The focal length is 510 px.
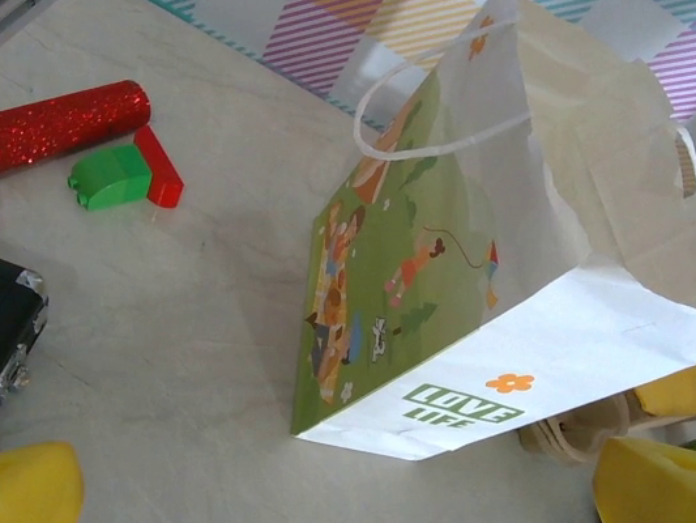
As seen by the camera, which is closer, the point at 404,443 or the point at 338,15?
the point at 404,443

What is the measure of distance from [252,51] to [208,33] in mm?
54

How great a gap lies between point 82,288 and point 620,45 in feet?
1.791

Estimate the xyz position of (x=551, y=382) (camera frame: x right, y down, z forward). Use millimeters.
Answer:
(109, 65, 276)

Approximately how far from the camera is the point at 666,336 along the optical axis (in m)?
0.225

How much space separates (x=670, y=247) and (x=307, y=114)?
1.296 feet

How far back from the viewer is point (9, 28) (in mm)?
448

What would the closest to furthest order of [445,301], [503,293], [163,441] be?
[503,293] → [445,301] → [163,441]

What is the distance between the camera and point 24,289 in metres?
0.275

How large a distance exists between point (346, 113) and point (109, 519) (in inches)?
19.62

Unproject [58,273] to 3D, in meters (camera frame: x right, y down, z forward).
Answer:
(-0.204, 0.009, 0.353)

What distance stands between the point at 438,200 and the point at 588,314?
106 mm

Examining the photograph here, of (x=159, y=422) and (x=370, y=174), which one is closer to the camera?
(x=159, y=422)

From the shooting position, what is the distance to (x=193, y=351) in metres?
0.372

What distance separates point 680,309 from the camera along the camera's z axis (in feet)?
0.658

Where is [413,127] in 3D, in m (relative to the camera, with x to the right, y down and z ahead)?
(0.044, -0.090, 0.348)

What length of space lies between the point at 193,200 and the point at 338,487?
261mm

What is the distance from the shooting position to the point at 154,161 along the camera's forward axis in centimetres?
40.4

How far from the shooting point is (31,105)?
14.48 inches

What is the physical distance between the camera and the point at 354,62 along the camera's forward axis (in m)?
0.586

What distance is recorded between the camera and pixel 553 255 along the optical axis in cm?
20.0

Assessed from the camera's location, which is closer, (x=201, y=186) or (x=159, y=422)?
(x=159, y=422)

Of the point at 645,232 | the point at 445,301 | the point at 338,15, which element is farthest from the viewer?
the point at 338,15
